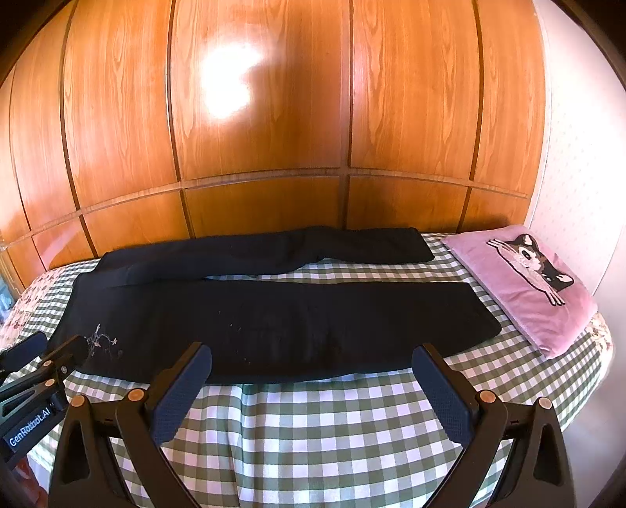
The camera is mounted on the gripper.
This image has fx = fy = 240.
proximity winner the green-and-white checked cover at (333, 430) vs the point at (126, 167):
The green-and-white checked cover at (333, 430).
proximity winner the point at (443, 279) vs the point at (370, 467):
The point at (370, 467).
proximity winner the point at (363, 90) vs the point at (389, 424):
The point at (389, 424).
proximity winner the point at (374, 467) vs the point at (193, 187):
The point at (374, 467).
Euclidean the point at (370, 467)–the green-and-white checked cover at (333, 430):
6.2 centimeters.
